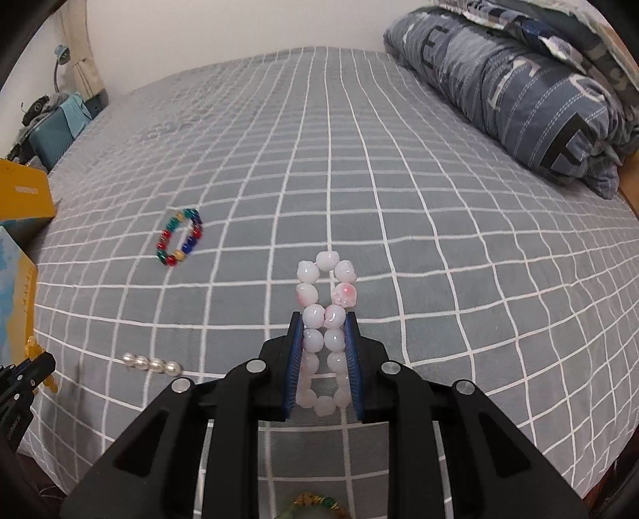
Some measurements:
The straight-line distance between the surface at 491,276 and the pearl hair clip at pixel 152,364 is 11.4in.
The distance between the lens and the pearl hair clip at pixel 152,364 is 5.5in.
Between the surface at 400,394 and the surface at 243,303, the one that comes first in depth is the surface at 400,394.
The surface at 289,202 has a depth from the camera of 9.6in.
Seen from the camera, the surface at 491,276 lies at a depth of 7.2in.
From the lens, the surface at 200,275 is about 7.5in away.
The surface at 307,143 and the surface at 289,202 are 5.8in apart.
The distance from the camera to the surface at 307,143 is 13.2in.
